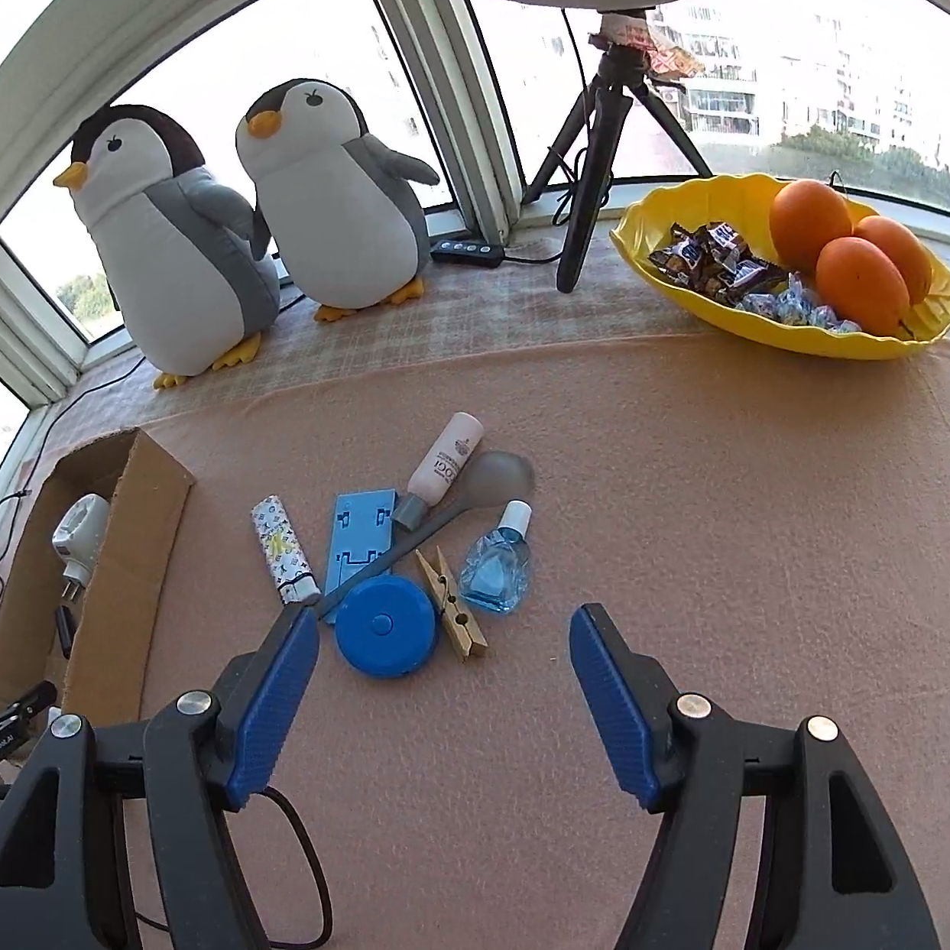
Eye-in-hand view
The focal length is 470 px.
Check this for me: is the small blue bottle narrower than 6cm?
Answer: yes
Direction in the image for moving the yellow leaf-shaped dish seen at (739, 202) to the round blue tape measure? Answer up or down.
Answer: down
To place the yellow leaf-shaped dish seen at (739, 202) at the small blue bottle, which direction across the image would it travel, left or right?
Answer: left
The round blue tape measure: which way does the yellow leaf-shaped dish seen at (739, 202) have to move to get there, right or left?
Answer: left
